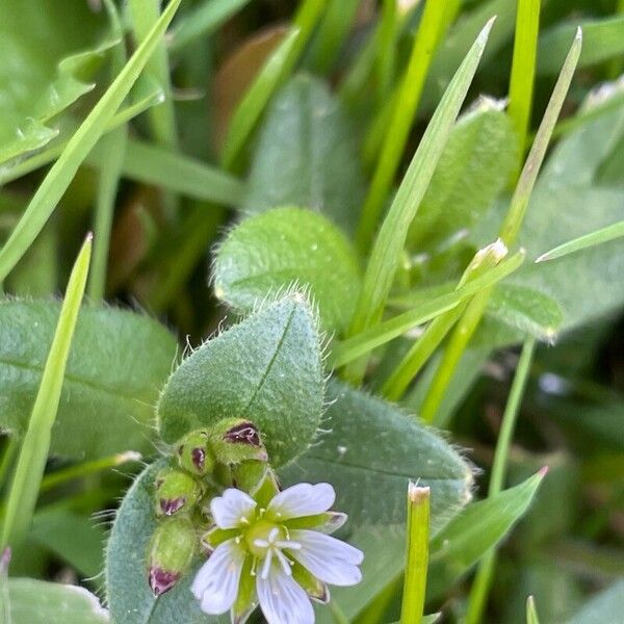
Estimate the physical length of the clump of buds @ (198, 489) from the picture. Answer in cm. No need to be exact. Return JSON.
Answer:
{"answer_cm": 1}
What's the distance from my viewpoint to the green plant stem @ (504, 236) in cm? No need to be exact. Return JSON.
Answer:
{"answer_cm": 8}
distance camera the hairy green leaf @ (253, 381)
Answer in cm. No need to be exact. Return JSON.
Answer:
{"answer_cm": 8}
